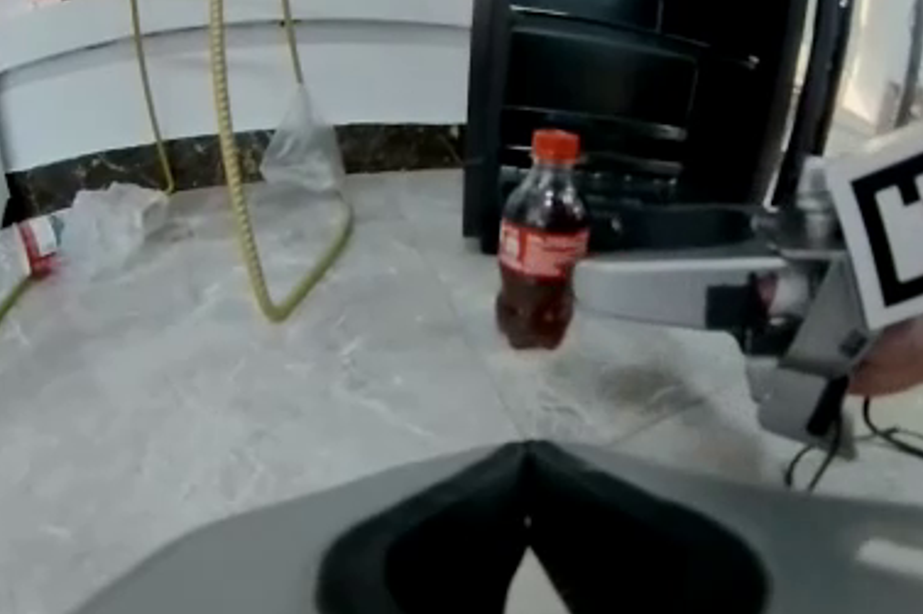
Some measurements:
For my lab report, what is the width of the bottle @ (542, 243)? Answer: 57 mm.
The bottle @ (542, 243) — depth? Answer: 236 mm.
